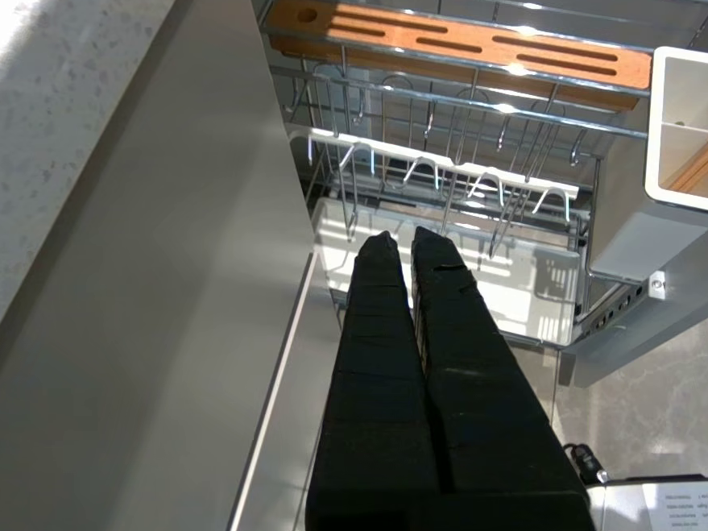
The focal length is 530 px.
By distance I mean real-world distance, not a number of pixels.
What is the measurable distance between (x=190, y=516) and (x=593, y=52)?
0.496 metres

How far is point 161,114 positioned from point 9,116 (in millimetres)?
97

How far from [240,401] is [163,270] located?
0.191 metres

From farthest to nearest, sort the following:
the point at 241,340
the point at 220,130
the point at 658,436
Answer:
1. the point at 658,436
2. the point at 241,340
3. the point at 220,130

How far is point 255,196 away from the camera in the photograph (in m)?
0.350

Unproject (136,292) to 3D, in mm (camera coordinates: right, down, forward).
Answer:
(-92, 12, 221)

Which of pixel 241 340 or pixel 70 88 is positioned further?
pixel 241 340

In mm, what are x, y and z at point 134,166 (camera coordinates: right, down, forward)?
(-84, -38, 200)

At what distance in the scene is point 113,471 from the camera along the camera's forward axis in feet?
0.746

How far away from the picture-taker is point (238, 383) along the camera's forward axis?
0.389 meters

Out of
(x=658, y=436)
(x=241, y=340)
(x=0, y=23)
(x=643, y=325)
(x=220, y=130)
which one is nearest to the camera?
(x=0, y=23)

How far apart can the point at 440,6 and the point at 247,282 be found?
0.463 metres

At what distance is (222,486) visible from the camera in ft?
1.305

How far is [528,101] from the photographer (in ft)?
1.616

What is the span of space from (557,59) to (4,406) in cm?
47.8

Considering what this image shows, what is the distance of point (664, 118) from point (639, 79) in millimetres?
43

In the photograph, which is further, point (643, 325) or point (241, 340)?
point (643, 325)

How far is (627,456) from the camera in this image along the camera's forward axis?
85.7cm

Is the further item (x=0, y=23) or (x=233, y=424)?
(x=233, y=424)

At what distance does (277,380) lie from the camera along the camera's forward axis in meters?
0.506

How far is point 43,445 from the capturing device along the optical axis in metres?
0.175

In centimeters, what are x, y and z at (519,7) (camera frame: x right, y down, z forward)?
(20.0, -31.2, 63.0)

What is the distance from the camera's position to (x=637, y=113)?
45.5 centimetres
